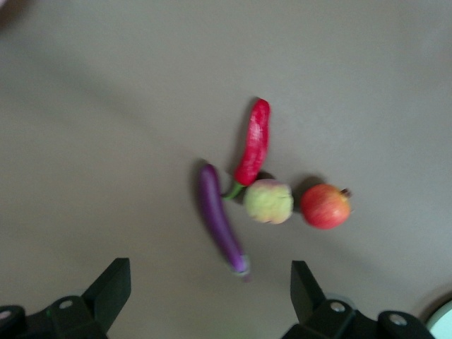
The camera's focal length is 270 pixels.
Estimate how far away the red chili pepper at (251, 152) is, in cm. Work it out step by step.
True size ≈ 14.9 cm
Edges: (239, 191), (268, 103)
Size in pixels = √((268 - 239)² + (191 - 103)²) = 93 px
Distance from the camera = focal length × true size / size in pixels = 270 × 14.9 / 93 = 43.3 cm
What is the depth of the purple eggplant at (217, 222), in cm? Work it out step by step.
True size ≈ 3.6 cm
Edges: (206, 226), (227, 219)
Size in pixels = √((227 - 206)² + (226 - 219)²) = 22 px
Distance from the camera = focal length × true size / size in pixels = 270 × 3.6 / 22 = 44.2 cm
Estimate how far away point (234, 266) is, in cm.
48.2
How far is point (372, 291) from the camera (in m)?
0.608
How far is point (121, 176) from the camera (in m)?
0.436
